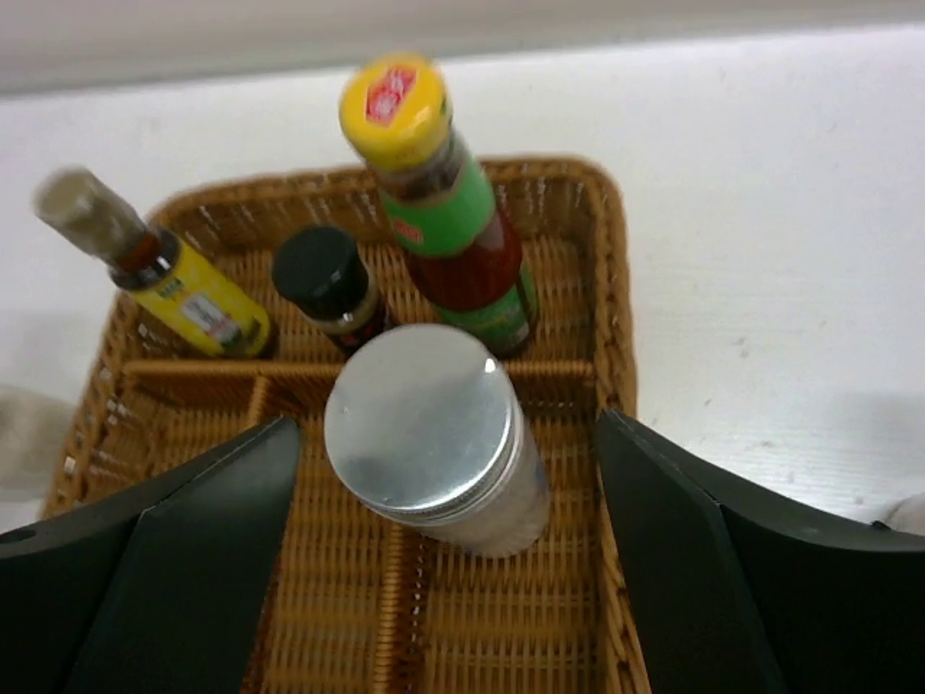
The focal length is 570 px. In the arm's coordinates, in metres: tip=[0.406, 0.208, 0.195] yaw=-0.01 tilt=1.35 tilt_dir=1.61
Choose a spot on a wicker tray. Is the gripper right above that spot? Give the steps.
Wicker tray: pixel (512, 625)
Spot straight below the gripper: (457, 441)
Offset right in the picture ≈ -0.007 m (measured parallel to the ground, though from here the point appears right of the landing spot)
Offset up in the picture ≈ -0.045 m
Picture right, in the arm's axes = (cos(yaw), sin(yaw)) = (cos(-0.01), sin(-0.01)) = (1.000, -0.010)
Picture up, in the arm's axes = (-sin(yaw), cos(yaw)) = (0.010, 1.000)
Move = offset right * picture right + offset up * picture up = -0.007 * (1.000, -0.010) + (-0.045) * (0.010, 1.000) = (-0.007, -0.045) m
Target = tip + move = (0.406, 0.208) + (-0.007, -0.045) = (0.399, 0.163) m
Length of the move = sqrt((-0.007)^2 + (-0.045)^2) = 0.046 m
Lined up (within 0.02 m)? 0.046 >= 0.02, so no
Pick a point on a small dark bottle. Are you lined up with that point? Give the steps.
Small dark bottle: pixel (323, 275)
Spot straight below the gripper: (457, 441)
Offset right in the picture ≈ -0.068 m
Offset up in the picture ≈ 0.090 m
Picture right, in the arm's axes = (cos(yaw), sin(yaw)) = (cos(-0.01), sin(-0.01)) = (1.000, -0.010)
Picture up, in the arm's axes = (-sin(yaw), cos(yaw)) = (0.010, 1.000)
Move = offset right * picture right + offset up * picture up = -0.068 * (1.000, -0.010) + 0.090 * (0.010, 1.000) = (-0.067, 0.091) m
Target = tip + move = (0.406, 0.208) + (-0.067, 0.091) = (0.339, 0.299) m
Length of the move = sqrt((-0.067)^2 + 0.091^2) = 0.113 m
Lined up (within 0.02 m)? 0.113 >= 0.02, so no
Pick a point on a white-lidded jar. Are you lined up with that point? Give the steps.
White-lidded jar: pixel (428, 440)
Spot straight below the gripper: (457, 441)
Offset right in the picture ≈ -0.009 m
Offset up in the picture ≈ 0.001 m
Picture right, in the arm's axes = (cos(yaw), sin(yaw)) = (cos(-0.01), sin(-0.01)) = (1.000, -0.010)
Picture up, in the arm's axes = (-sin(yaw), cos(yaw)) = (0.010, 1.000)
Move = offset right * picture right + offset up * picture up = -0.009 * (1.000, -0.010) + 0.001 * (0.010, 1.000) = (-0.009, 0.001) m
Target = tip + move = (0.406, 0.208) + (-0.009, 0.001) = (0.397, 0.209) m
Length of the move = sqrt((-0.009)^2 + 0.001^2) = 0.009 m
Lined up (within 0.02 m)? 0.009 < 0.02, so yes
